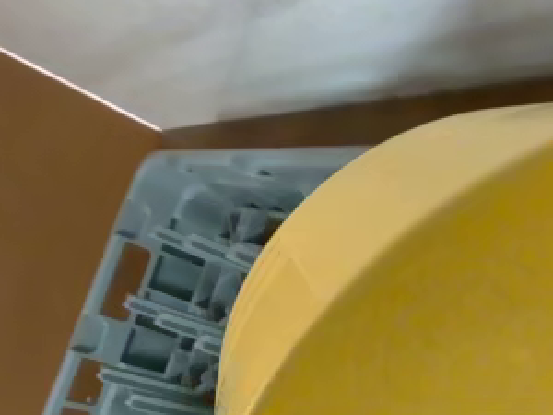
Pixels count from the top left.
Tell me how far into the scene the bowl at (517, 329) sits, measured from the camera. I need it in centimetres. Approximately 14.0 centimetres
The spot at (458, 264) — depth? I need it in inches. Approximately 5.0 inches
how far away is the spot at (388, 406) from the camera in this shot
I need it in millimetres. Approximately 137 millimetres
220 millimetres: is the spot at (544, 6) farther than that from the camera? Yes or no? Yes
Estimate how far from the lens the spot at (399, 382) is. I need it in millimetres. Approximately 136 millimetres
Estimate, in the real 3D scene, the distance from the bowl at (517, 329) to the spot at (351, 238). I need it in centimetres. Approximately 7.7 centimetres
